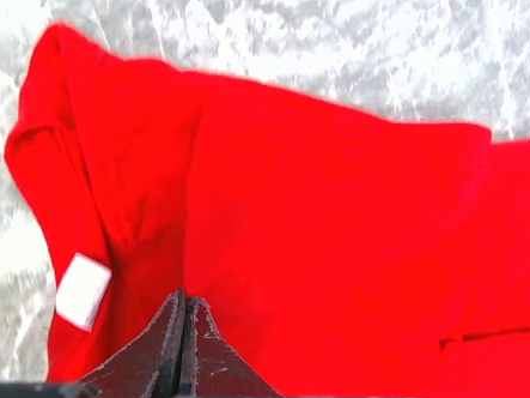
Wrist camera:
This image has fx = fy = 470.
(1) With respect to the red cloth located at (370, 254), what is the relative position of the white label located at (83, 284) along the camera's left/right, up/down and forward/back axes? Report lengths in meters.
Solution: left: 0.136 meters, down: 0.012 meters, back: 0.043 meters
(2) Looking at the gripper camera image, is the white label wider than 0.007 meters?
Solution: yes
